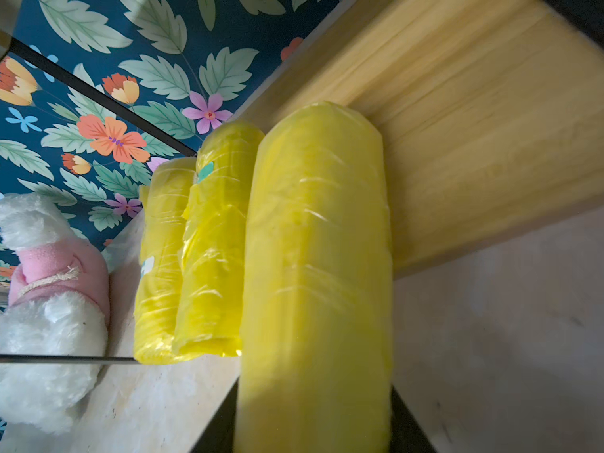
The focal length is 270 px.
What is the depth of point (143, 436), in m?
0.216
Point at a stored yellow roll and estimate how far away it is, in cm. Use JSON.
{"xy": [209, 318], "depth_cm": 11.6}
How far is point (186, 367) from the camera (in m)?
0.208
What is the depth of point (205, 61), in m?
0.299
